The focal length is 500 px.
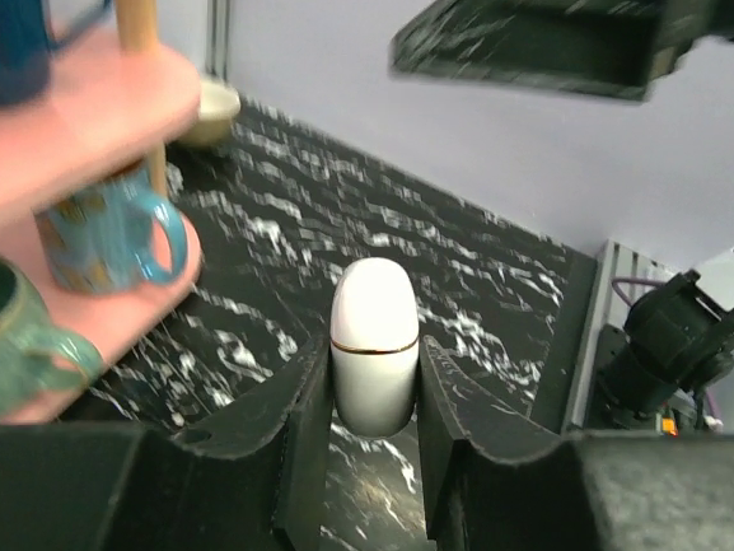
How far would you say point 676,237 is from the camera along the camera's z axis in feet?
2.325

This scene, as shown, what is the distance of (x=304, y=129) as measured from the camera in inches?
31.05

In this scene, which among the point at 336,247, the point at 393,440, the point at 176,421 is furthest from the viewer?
the point at 336,247

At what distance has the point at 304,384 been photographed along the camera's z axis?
0.100 meters

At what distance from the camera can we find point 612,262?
2.342 feet

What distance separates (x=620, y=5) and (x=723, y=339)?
0.352 metres

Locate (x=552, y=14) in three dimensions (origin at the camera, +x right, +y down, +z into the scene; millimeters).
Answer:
(58, -81, 152)

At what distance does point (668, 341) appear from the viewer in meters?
0.416

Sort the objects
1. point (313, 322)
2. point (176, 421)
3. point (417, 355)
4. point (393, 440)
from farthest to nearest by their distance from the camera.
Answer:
point (313, 322) → point (393, 440) → point (176, 421) → point (417, 355)

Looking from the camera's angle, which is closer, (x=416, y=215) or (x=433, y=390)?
(x=433, y=390)

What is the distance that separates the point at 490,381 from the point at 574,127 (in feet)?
1.319

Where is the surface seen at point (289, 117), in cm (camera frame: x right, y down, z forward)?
(-12.5, -25.4, 80.5)

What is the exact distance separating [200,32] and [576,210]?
2.244 feet

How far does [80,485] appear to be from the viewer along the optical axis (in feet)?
0.105

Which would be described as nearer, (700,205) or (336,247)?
(336,247)

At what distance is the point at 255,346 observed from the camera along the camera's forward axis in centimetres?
46.1

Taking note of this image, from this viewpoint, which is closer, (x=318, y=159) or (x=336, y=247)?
(x=336, y=247)

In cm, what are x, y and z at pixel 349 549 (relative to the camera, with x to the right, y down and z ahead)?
(-1.3, 19.5, 34.9)

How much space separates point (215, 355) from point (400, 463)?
186 mm

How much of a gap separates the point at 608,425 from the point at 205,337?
396 millimetres

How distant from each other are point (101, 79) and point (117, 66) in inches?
1.06

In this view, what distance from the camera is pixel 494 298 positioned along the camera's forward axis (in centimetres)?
59.0

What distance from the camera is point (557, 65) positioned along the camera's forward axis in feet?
0.515
